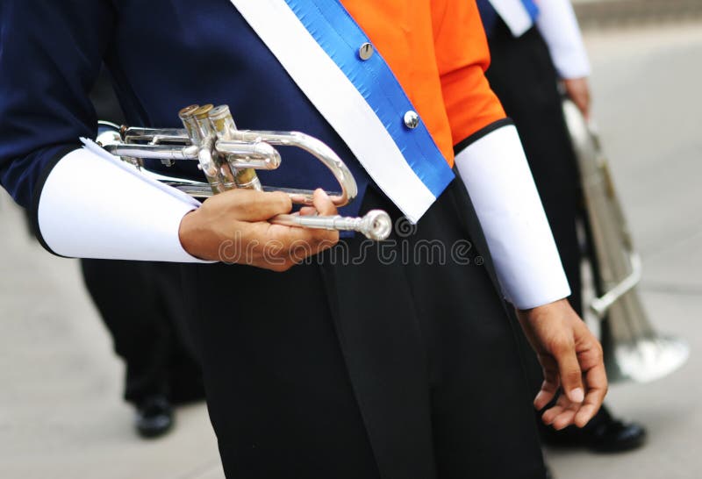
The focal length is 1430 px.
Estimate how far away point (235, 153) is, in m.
1.871
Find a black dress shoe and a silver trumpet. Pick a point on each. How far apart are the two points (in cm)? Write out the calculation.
Black dress shoe: at (599, 435), depth ≈ 310.3 cm
Silver trumpet: at (236, 162), depth ≈ 189.0 cm
Offset in the image plane ≈ 86.7 cm
Depth offset = 310.3 - 189.0 = 121.3 cm
Straight-line distance = sqrt(offset in the image plane^2 + depth offset^2) = sqrt(86.7^2 + 121.3^2) = 149.1 cm
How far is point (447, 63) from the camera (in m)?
2.107
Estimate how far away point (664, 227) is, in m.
4.351
